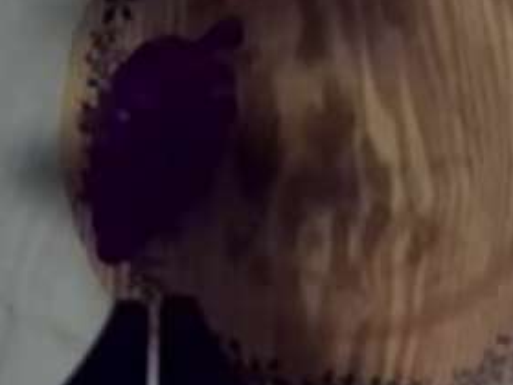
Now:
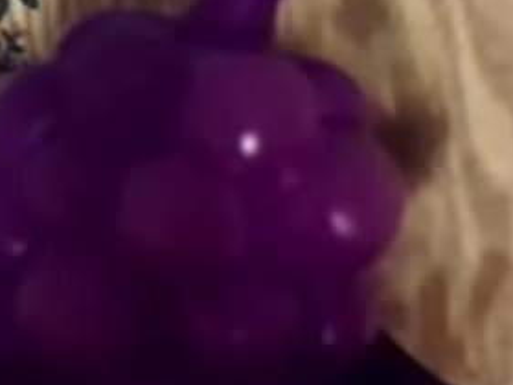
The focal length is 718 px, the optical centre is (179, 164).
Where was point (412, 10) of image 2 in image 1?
[341, 49]
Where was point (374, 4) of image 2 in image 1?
[319, 44]
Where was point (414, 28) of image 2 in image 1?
[341, 60]
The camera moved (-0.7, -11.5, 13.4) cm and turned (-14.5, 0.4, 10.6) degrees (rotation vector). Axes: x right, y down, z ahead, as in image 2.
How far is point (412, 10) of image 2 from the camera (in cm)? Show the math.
Match in image 1: (341, 49)
Lens distortion: too large to triangulate
Depth ≈ 19.5 cm
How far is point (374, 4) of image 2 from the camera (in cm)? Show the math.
Match in image 1: (319, 44)
Lens distortion: too large to triangulate
Depth ≈ 19.7 cm
